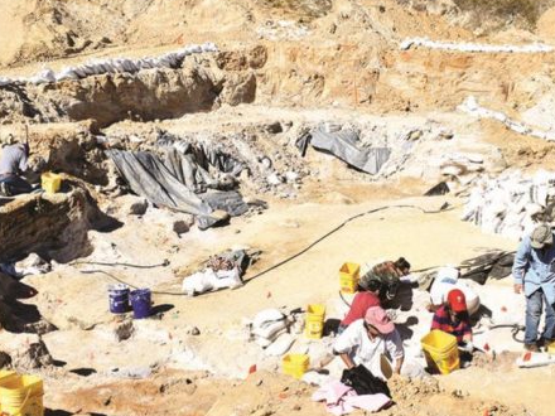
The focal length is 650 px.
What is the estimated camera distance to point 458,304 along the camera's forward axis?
7483mm

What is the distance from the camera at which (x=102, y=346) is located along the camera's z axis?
926cm

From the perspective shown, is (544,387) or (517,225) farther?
(517,225)

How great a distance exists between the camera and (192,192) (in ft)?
50.6

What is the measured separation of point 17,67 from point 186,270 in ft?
37.4

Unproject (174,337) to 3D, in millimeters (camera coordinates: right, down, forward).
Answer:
(-1443, 1820, 9342)

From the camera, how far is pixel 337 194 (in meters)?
16.3

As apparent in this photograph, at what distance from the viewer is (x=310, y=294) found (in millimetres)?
10349

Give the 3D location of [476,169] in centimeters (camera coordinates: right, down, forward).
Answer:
(505, -98, 1626)

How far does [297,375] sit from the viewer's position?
24.3ft

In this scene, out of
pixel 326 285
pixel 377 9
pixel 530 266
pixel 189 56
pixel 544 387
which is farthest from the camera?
pixel 377 9

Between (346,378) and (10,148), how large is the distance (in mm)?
8440

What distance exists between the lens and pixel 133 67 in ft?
63.6

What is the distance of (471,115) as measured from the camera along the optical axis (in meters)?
19.3

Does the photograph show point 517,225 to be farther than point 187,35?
No

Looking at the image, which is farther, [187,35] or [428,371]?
[187,35]

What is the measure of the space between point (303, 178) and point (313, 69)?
571cm

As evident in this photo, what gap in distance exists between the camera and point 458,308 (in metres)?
7.50

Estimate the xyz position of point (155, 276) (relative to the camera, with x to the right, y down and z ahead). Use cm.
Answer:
(-222, 125, 1208)

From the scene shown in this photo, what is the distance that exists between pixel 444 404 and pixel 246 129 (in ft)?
46.9

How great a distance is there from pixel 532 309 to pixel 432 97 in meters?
14.9

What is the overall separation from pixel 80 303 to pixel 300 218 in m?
5.35

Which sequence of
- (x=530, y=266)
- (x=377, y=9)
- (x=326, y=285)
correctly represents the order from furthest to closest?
1. (x=377, y=9)
2. (x=326, y=285)
3. (x=530, y=266)
